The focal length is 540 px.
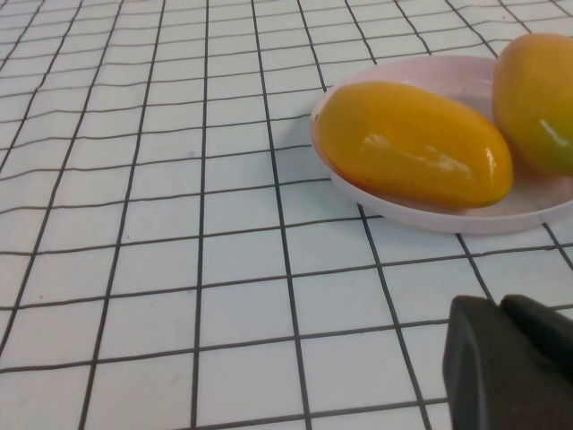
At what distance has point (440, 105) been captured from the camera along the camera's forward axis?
301 millimetres

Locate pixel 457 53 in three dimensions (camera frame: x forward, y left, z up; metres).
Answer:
(0.457, -0.146, 0.142)

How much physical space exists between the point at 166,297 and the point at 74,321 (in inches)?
1.82

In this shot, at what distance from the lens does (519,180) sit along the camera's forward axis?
322 millimetres

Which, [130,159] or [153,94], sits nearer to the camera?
[130,159]

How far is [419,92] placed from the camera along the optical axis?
1.028 ft

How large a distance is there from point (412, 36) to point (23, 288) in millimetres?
381

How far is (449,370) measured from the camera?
111 mm

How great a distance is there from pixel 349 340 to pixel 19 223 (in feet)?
0.715

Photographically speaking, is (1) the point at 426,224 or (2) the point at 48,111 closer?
(1) the point at 426,224

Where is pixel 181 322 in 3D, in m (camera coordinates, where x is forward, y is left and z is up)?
(0.270, 0.051, -0.050)

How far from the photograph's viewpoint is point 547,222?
0.983 ft

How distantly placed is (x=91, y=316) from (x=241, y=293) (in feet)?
0.251

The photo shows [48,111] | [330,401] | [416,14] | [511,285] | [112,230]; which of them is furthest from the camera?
[416,14]

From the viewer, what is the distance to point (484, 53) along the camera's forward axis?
452 millimetres

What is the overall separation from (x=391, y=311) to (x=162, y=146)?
0.211 meters

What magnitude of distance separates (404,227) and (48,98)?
32.3 centimetres

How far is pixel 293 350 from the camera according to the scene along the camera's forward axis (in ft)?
0.827

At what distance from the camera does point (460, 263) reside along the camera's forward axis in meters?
0.283

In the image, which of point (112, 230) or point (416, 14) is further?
point (416, 14)

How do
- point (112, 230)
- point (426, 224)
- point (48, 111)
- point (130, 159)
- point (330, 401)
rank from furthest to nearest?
point (48, 111)
point (130, 159)
point (112, 230)
point (426, 224)
point (330, 401)

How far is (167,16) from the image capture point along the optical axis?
1.879 feet

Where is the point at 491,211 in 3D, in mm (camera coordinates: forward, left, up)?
(307, -118, 6)
